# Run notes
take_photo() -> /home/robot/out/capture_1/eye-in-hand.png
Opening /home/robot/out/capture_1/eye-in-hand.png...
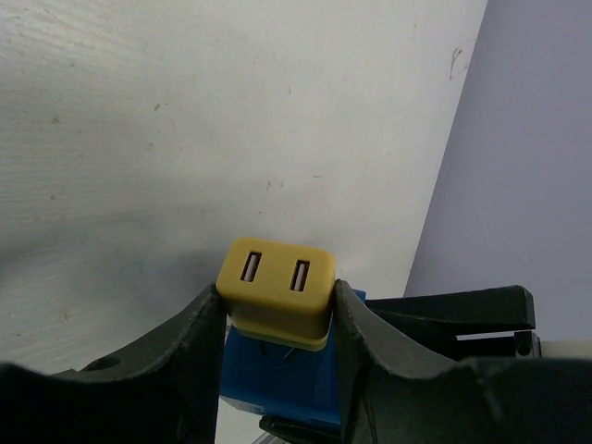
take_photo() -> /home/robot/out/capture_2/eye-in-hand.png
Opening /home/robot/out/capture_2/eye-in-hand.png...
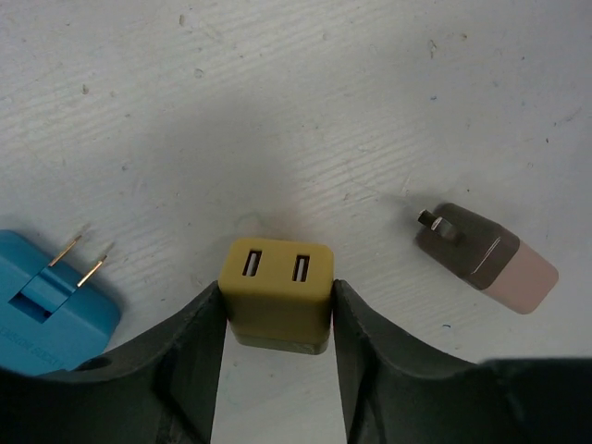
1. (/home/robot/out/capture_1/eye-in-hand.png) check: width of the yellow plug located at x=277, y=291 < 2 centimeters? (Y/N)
N
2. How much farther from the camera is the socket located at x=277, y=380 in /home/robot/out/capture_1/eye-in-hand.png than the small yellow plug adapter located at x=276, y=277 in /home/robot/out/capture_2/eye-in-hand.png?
2.3 centimeters
